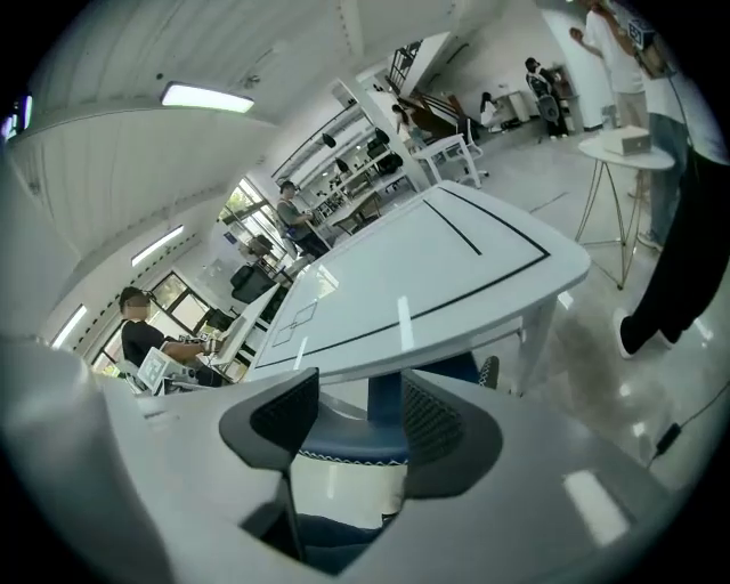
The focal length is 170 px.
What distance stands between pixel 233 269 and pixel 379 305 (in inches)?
220.08

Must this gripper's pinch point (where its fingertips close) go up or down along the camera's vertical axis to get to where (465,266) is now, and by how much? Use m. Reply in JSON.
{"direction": "up", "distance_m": 0.089}

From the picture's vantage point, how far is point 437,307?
0.24 m

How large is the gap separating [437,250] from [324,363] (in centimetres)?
30.8

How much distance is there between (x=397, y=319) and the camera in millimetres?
270

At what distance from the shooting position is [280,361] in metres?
0.40

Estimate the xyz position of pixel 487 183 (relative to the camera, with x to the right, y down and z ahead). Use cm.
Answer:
(170.9, -144.8, 184.1)

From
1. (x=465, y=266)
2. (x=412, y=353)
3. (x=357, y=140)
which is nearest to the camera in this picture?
(x=412, y=353)

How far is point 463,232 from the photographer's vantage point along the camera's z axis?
0.31 metres

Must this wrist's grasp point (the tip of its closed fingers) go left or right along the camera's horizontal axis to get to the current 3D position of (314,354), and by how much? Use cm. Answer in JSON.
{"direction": "left", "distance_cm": 9.4}

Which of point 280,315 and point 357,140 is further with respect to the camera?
point 357,140

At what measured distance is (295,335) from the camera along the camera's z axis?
17.38 inches

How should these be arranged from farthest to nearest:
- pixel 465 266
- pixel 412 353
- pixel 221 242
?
pixel 221 242
pixel 465 266
pixel 412 353

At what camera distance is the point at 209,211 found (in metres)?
3.01

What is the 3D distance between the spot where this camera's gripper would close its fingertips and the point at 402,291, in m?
0.22

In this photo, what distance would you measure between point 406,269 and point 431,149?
226.4 centimetres

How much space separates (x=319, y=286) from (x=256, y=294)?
1.87 meters

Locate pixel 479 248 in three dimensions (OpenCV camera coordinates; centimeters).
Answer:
(19.7, -6.9, 25.5)

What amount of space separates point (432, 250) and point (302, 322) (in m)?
0.38

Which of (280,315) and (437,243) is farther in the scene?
(280,315)

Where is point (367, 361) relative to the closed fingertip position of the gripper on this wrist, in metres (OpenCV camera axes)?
(0.015, 0.057, 0.144)

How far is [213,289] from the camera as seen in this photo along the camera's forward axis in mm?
3712

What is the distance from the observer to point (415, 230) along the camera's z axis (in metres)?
0.43

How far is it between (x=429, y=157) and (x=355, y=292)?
2236 millimetres

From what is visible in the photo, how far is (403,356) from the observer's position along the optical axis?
227 millimetres

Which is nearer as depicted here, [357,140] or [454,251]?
[454,251]

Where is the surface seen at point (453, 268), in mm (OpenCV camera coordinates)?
(150, -33, 265)
